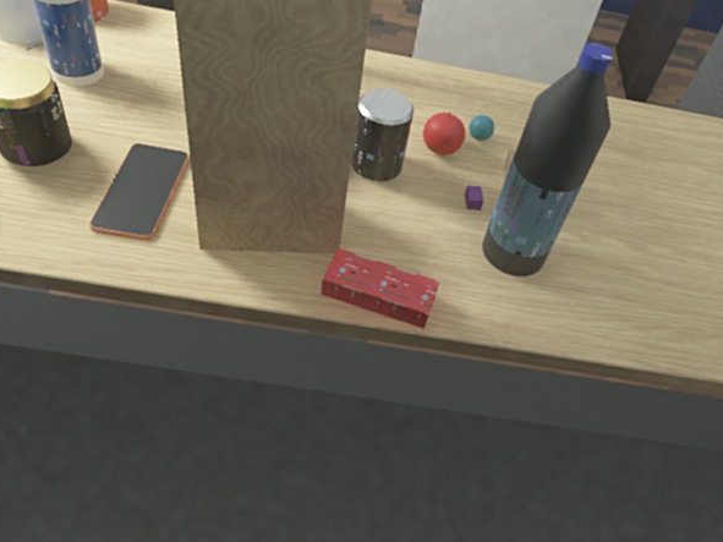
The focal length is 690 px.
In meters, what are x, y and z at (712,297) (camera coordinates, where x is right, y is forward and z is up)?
(0.477, 0.902, -0.037)

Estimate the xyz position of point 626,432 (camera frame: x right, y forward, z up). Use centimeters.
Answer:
(8.5, 21.6, -5.2)

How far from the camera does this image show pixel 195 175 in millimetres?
765

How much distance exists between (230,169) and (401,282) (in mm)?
233

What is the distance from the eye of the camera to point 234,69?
661 millimetres

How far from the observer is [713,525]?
0.26 metres

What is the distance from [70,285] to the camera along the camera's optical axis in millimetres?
822

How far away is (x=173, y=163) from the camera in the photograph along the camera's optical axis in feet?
3.07

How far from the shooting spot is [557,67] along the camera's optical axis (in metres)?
2.34

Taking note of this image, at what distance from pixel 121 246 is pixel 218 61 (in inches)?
11.70

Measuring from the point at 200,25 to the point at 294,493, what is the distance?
0.48m

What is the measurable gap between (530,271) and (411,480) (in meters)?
0.66

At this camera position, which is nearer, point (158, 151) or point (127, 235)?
point (127, 235)

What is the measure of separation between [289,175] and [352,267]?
135mm

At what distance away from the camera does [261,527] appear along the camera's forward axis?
313 millimetres

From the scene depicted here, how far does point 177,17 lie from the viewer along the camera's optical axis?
2.029 ft

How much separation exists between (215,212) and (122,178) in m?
0.17

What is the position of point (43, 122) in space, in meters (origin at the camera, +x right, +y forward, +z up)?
(-0.382, 0.869, 0.179)

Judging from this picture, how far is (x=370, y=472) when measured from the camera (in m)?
0.26
